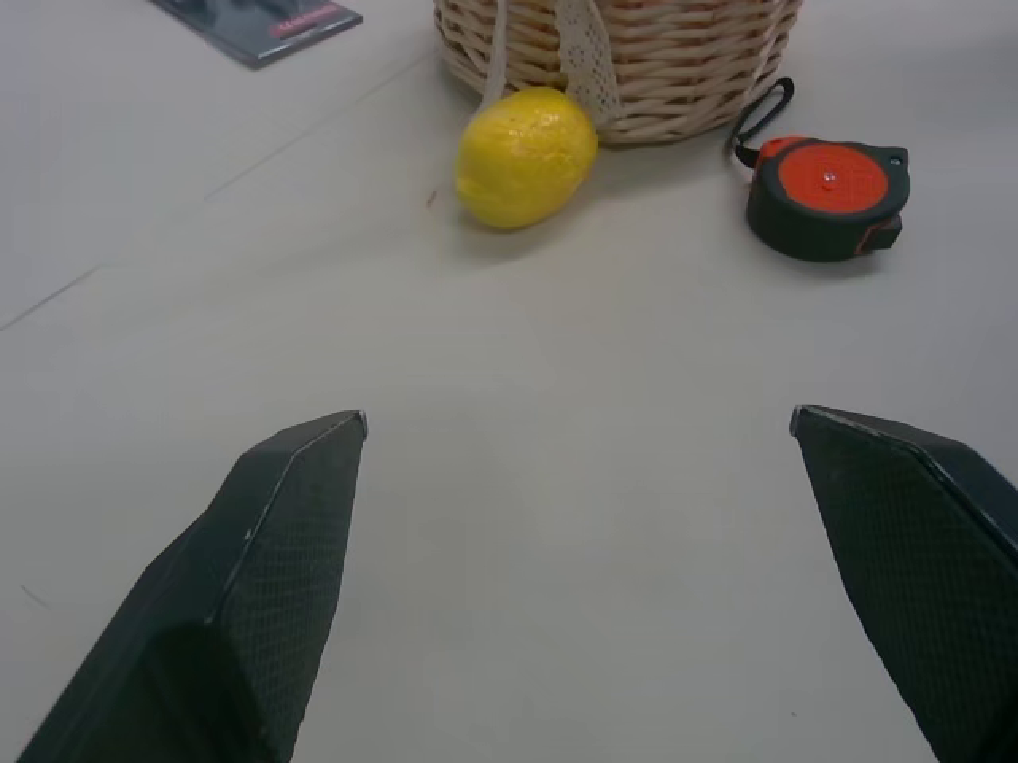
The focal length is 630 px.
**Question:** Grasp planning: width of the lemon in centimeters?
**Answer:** 6.8

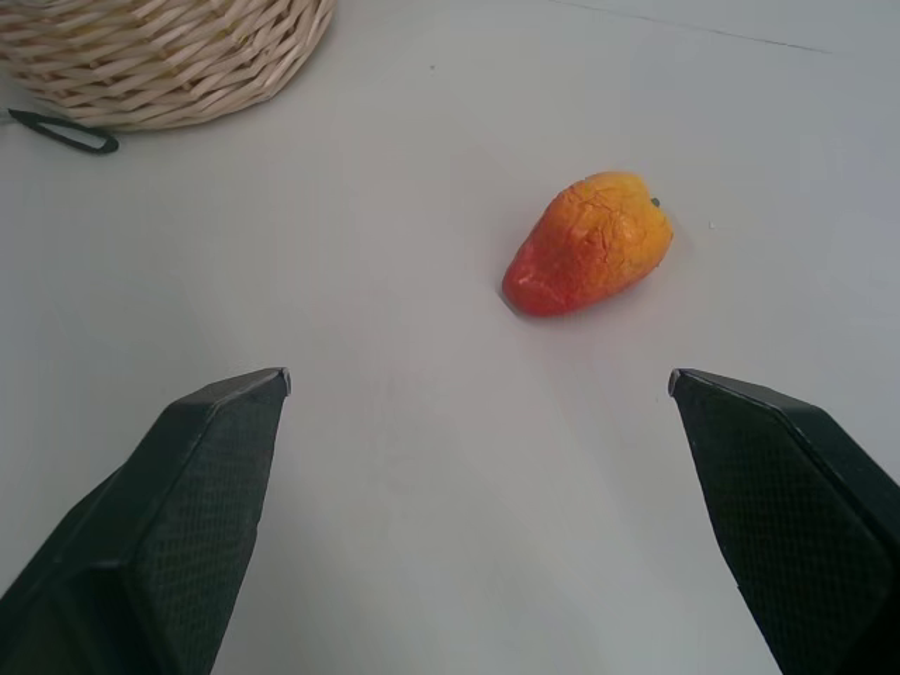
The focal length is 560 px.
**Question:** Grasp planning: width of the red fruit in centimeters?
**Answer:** 4.4

